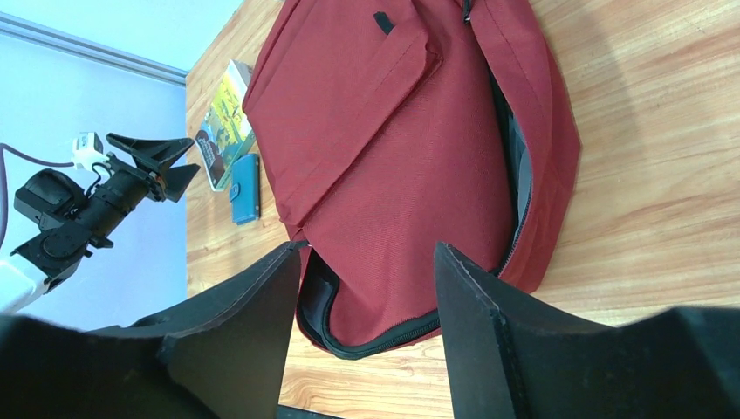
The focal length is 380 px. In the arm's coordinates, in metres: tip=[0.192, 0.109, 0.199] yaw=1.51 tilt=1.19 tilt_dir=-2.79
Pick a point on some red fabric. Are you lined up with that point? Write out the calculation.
Red fabric: pixel (368, 100)
Where the gripper would land if lowered vertically: (486, 254)
Offset right in the picture ≈ -0.107 m
Offset up in the picture ≈ 0.134 m
Picture right, in the arm's axes = (cos(yaw), sin(yaw)) = (cos(1.51), sin(1.51)) = (0.061, 0.998)
Picture up, in the arm's axes = (-sin(yaw), cos(yaw)) = (-0.998, 0.061)
Move = offset right × picture right + offset up × picture up = -0.107 × (0.061, 0.998) + 0.134 × (-0.998, 0.061) = (-0.140, -0.099) m
Target = tip + move = (0.192, 0.109) + (-0.140, -0.099) = (0.052, 0.010) m
Length of the move = √((-0.140)² + (-0.099)²) = 0.171 m
Lined up (within 0.02 m)? 0.171 ≥ 0.02, so no
